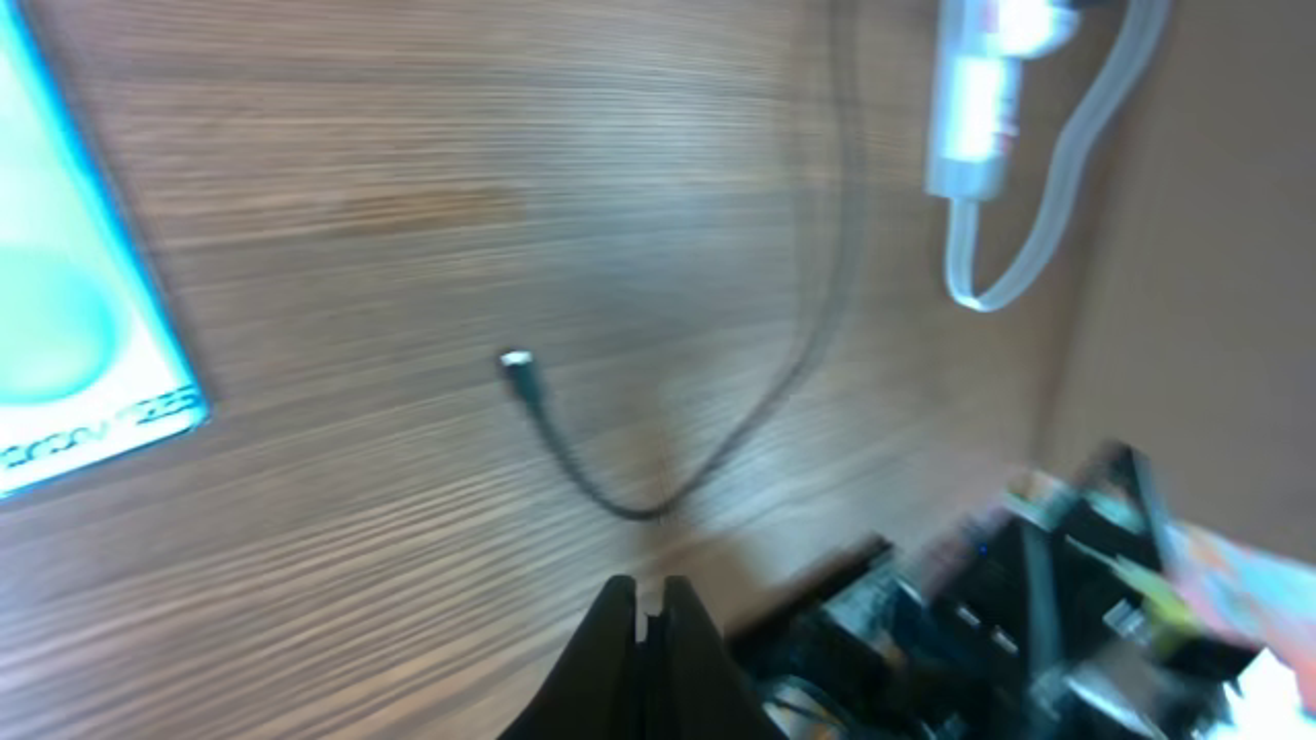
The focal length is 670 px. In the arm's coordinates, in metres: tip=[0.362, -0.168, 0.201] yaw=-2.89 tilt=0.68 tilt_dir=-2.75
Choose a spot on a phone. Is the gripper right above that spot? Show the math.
Phone: pixel (103, 393)
Going straight down, the gripper lands at: (299, 297)
Error right in the image ≈ -0.065 m
Error up in the image ≈ -0.024 m
Image right, in the arm's axes = (cos(yaw), sin(yaw)) = (cos(-2.89), sin(-2.89)) = (-0.969, -0.249)
Image up, in the arm's axes = (-sin(yaw), cos(yaw)) = (0.249, -0.969)
Move = error right * image right + error up * image up = -0.065 * (-0.969, -0.249) + (-0.024) * (0.249, -0.969) = (0.057, 0.039) m
Target = tip + move = (0.362, -0.168) + (0.057, 0.039) = (0.419, -0.129) m
Distance to move = sqrt(0.057^2 + 0.039^2) = 0.069 m
Lined up (within 0.02 m)? 0.069 >= 0.02, so no
